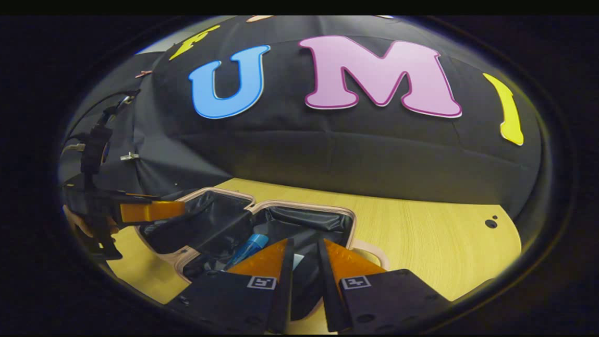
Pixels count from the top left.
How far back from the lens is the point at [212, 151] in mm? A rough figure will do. Around 559 millimetres
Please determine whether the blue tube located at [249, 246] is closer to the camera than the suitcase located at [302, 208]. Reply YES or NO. YES
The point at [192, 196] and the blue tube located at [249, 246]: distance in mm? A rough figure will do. Around 280 millimetres
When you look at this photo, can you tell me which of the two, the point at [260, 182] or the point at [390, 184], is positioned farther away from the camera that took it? The point at [260, 182]
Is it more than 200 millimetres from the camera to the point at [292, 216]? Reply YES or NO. YES
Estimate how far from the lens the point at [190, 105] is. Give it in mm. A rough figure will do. Around 464 millimetres
